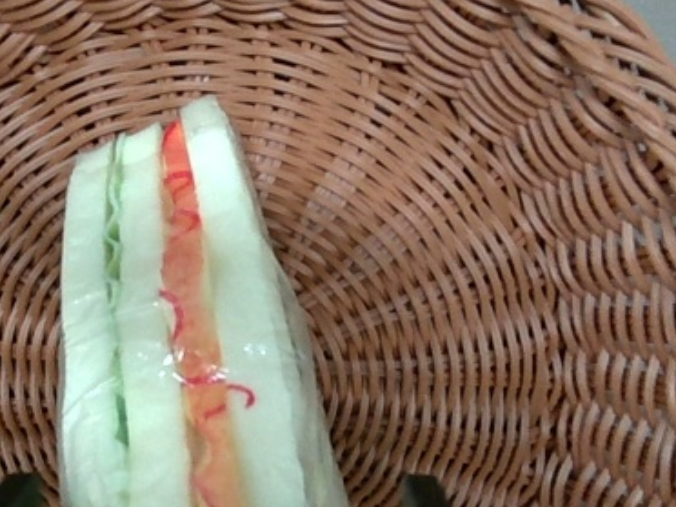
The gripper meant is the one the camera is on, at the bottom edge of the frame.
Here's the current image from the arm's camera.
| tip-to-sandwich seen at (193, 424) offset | Left 0.2 inches, up 1.0 inches and back 0.8 inches |
